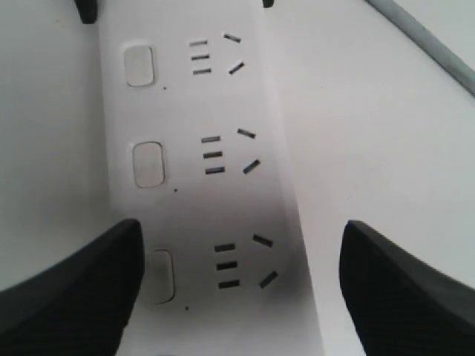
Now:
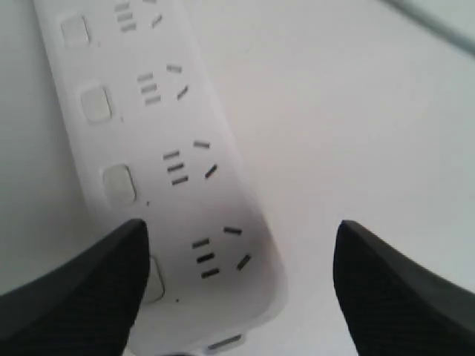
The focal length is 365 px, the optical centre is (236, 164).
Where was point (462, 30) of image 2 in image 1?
out of view
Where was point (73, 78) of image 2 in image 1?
hidden
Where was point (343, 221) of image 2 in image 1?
on the gripper
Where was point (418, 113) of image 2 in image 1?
out of view
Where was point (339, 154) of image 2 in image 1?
out of view
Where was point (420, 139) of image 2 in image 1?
out of view
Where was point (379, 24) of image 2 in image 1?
out of view
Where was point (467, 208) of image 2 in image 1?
out of view
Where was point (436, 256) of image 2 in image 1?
out of view
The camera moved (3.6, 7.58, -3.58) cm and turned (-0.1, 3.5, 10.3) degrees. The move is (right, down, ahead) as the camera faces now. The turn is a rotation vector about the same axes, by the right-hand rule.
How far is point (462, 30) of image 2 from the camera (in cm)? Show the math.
In image 1: out of view, so can't triangulate
Estimated depth ≈ 21.3 cm
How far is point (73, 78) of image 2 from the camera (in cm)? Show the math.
In image 1: hidden, so can't triangulate
Estimated depth ≈ 17.4 cm
